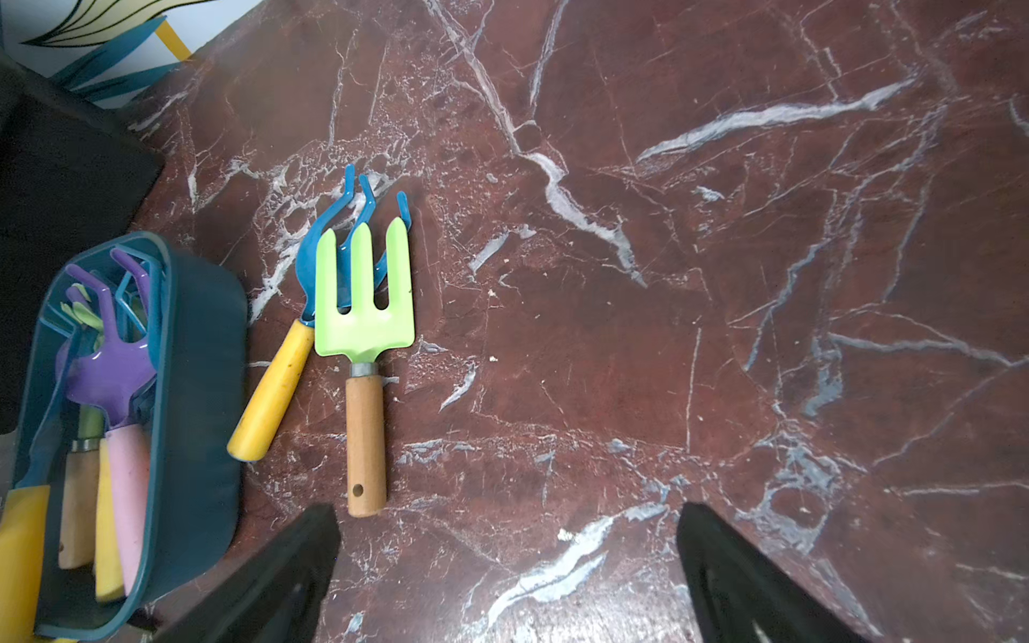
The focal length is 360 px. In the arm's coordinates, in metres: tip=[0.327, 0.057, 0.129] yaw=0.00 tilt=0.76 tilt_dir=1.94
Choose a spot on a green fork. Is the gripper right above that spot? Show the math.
Green fork: at (364, 311)
Where the gripper would land: (574, 462)
Gap right in the image ~ -0.141 m
Gap up in the image ~ 0.088 m
Image right, in the arm's axes = (cos(yaw), sin(yaw)) = (cos(0.00), sin(0.00)) = (1.000, 0.000)
Image up, in the arm's axes = (-sin(yaw), cos(yaw)) = (0.000, 1.000)
Move = gap right * image right + gap up * image up = -0.141 * (1.000, 0.000) + 0.088 * (0.000, 1.000) = (-0.141, 0.088) m
Goal = tip + move = (0.327, 0.057) + (-0.141, 0.088) = (0.186, 0.145) m
Length of the move = sqrt((-0.141)**2 + 0.088**2) = 0.166 m
Lined up (within 0.02 m)? 0.166 >= 0.02, so no
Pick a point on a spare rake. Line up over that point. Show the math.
Spare rake: at (278, 384)
Where the gripper would land: (574, 462)
Gap right in the image ~ -0.207 m
Gap up in the image ~ 0.041 m
Image right, in the arm's axes = (cos(yaw), sin(yaw)) = (cos(0.00), sin(0.00)) = (1.000, 0.000)
Image up, in the arm's axes = (-sin(yaw), cos(yaw)) = (0.000, 1.000)
Move = gap right * image right + gap up * image up = -0.207 * (1.000, 0.000) + 0.041 * (0.000, 1.000) = (-0.207, 0.041) m
Goal = tip + move = (0.327, 0.057) + (-0.207, 0.041) = (0.120, 0.098) m
Length of the move = sqrt((-0.207)**2 + 0.041**2) = 0.211 m
Lined up before the move (within 0.02 m)? 0.211 >= 0.02, so no
